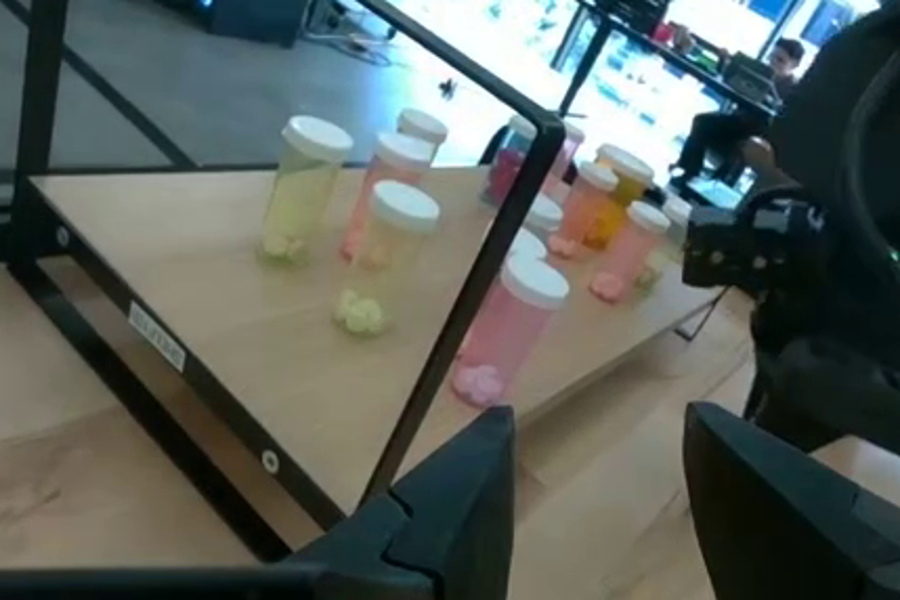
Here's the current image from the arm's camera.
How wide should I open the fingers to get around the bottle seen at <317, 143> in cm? 2.4 centimetres.
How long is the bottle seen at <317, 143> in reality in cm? 6.7 centimetres.
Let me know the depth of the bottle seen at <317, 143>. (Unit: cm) 28.1 centimetres.
